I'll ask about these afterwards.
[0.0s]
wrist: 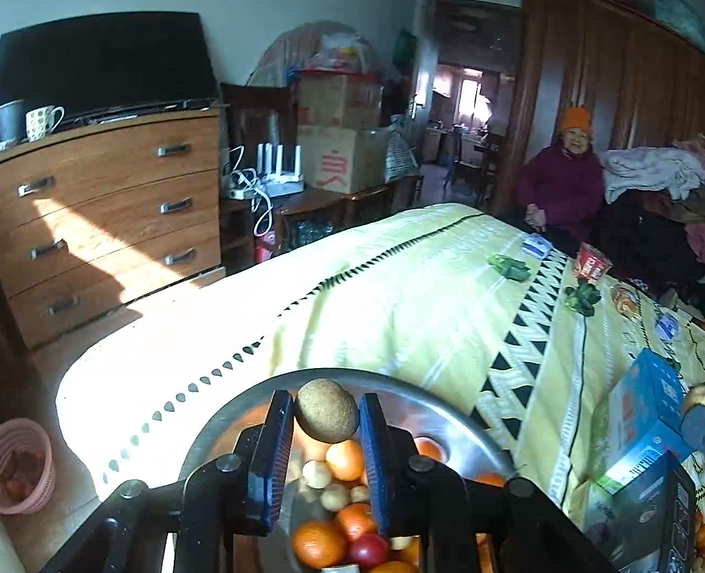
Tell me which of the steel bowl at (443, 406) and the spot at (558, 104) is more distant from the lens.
the spot at (558, 104)
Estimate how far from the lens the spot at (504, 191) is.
~184.9 cm
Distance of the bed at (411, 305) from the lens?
~55.4 cm
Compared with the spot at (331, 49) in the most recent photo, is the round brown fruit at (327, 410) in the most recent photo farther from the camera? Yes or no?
no
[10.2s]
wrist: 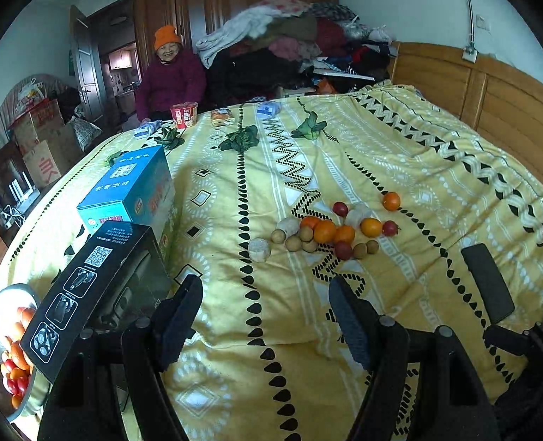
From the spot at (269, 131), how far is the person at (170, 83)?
~101.4 cm
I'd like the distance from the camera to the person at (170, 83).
~116.3 cm
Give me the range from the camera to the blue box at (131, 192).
~21.5 cm
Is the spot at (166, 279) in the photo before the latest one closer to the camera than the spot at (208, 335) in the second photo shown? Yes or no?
no
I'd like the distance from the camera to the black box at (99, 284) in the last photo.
~13.3 cm
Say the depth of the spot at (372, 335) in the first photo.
~46.6 cm
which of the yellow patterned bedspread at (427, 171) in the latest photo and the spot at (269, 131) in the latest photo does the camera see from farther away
the spot at (269, 131) in the latest photo
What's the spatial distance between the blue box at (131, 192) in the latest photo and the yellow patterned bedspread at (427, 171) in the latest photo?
~64.9 cm
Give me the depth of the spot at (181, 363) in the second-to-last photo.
~34.5 cm
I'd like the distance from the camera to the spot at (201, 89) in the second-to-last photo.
~95.2 cm
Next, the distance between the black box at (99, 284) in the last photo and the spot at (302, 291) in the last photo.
~23.7 cm
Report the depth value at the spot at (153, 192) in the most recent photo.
~28.1 cm
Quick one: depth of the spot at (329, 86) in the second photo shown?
~120.8 cm
